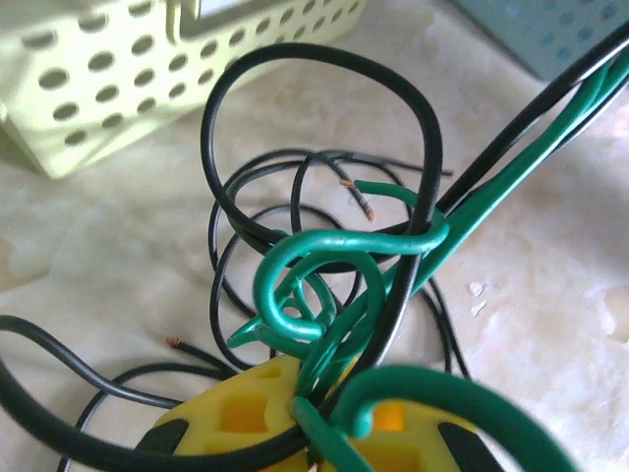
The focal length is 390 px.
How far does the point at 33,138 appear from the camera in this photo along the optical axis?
12.5 centimetres

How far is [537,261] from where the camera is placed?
0.690 feet

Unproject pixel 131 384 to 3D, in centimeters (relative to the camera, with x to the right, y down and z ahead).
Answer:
(-6.2, 5.1, 13.5)

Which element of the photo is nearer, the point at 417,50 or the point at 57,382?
the point at 57,382

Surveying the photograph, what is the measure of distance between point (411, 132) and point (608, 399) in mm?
169

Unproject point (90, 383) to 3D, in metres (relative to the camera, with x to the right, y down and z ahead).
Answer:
(-0.074, 0.050, 0.131)

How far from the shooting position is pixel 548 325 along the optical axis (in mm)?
196

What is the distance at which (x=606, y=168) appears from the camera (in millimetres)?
260

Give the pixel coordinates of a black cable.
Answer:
[325,55]

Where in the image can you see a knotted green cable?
(324, 241)

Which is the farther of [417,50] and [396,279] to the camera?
[417,50]

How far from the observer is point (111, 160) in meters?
0.163

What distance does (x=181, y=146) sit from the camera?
0.575 feet

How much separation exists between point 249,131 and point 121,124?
0.059 m

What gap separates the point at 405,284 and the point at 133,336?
0.113 metres

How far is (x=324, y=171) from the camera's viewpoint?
0.633 feet

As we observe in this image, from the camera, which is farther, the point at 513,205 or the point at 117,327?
the point at 513,205

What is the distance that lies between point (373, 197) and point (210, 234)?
0.273 feet

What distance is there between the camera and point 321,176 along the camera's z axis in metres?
0.191
